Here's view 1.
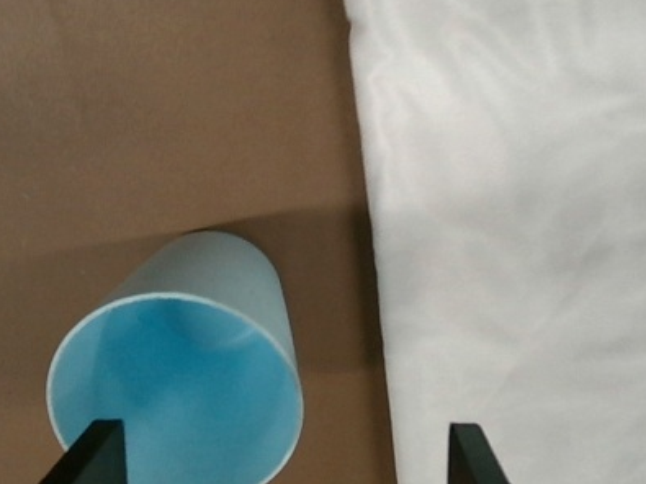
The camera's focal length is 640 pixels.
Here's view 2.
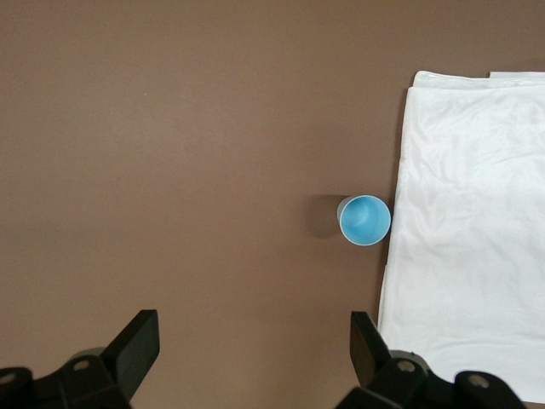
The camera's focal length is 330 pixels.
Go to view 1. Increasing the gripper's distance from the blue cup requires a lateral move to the right.
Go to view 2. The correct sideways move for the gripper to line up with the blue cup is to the right.
